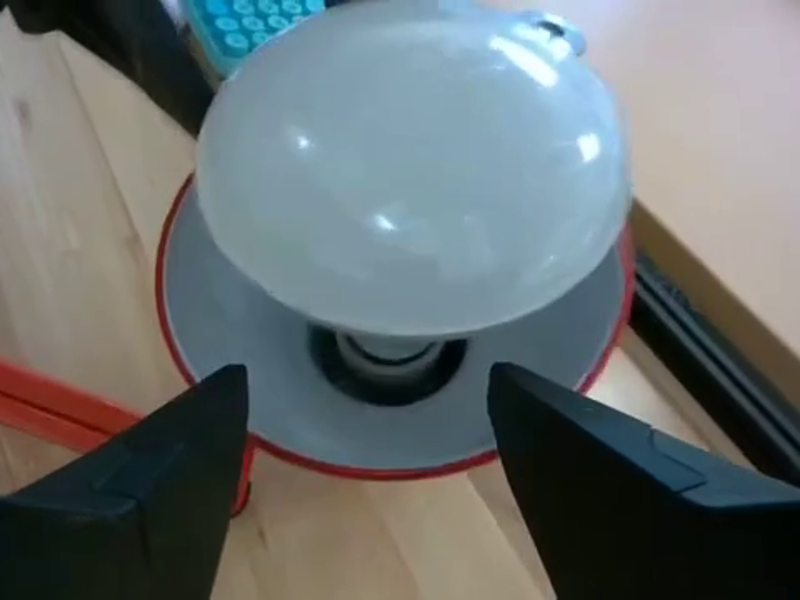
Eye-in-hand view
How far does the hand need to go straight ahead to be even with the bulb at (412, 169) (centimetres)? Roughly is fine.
2
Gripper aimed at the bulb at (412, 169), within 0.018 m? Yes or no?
no
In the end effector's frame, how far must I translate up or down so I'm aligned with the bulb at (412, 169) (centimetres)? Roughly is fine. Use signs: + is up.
4
